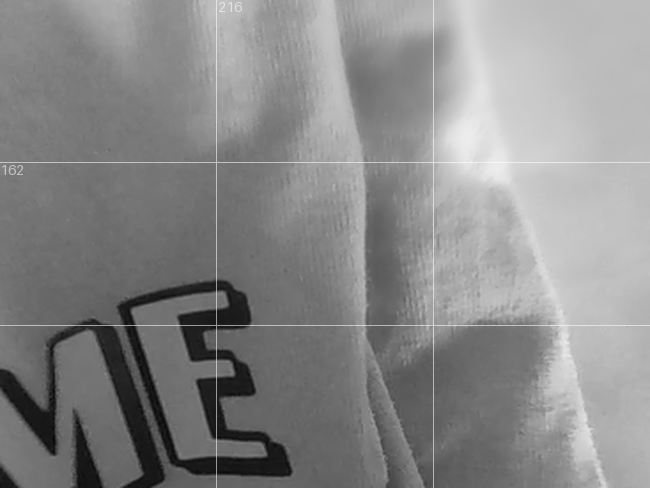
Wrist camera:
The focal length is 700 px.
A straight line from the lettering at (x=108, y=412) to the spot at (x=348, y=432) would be 0.033 m long.
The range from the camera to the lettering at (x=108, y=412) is 0.092 m.
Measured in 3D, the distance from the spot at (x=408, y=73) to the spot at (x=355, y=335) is 0.033 m.
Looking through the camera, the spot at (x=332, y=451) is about 0.085 m away.
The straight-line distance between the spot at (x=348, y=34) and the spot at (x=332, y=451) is 0.051 m.
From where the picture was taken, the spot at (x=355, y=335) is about 0.084 m away.
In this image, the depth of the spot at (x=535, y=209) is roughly 0.097 m.
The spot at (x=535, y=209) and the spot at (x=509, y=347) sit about 0.020 m from each other.
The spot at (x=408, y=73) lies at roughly 0.089 m from the camera.
